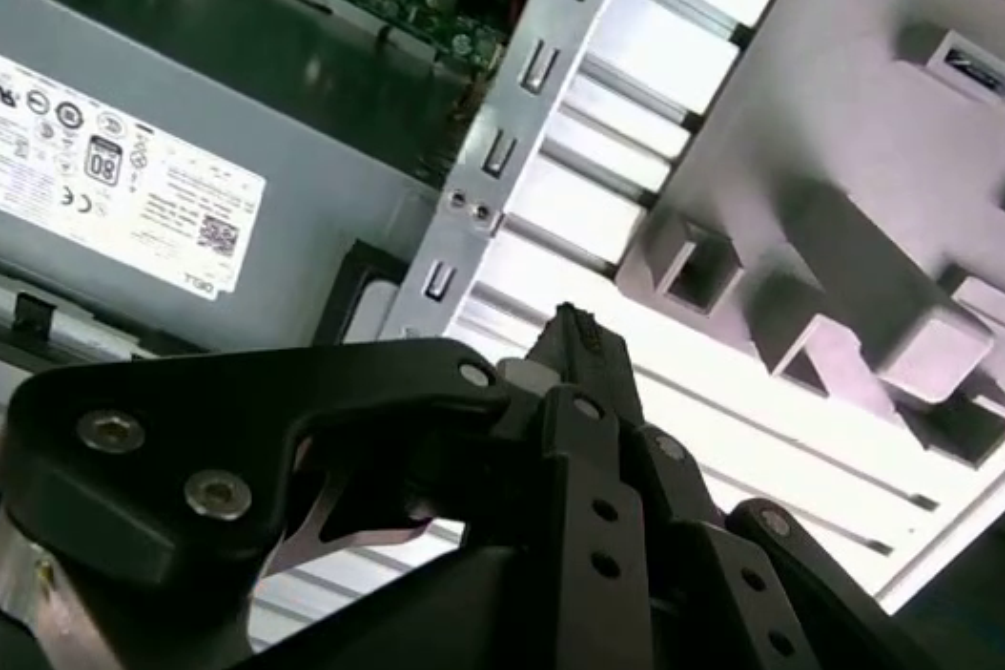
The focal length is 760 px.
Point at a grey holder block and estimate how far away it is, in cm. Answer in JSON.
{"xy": [922, 342], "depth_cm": 23.1}
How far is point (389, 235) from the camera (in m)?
0.209
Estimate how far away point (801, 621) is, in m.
0.109
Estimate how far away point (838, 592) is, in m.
0.110
